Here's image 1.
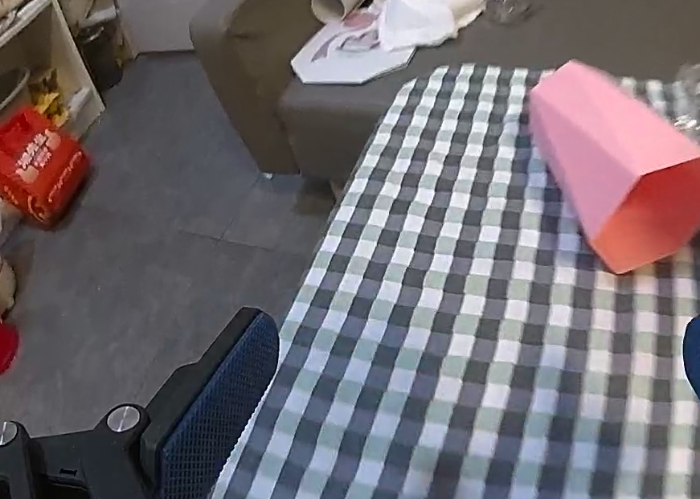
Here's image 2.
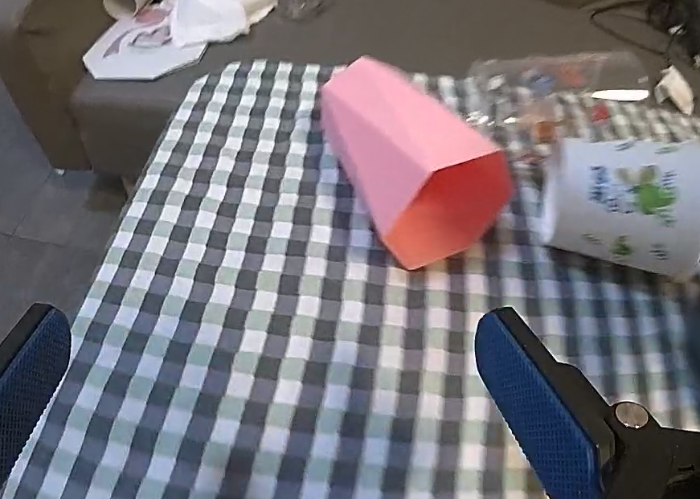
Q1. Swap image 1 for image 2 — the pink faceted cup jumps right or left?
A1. left

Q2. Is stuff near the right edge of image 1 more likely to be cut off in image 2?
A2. no

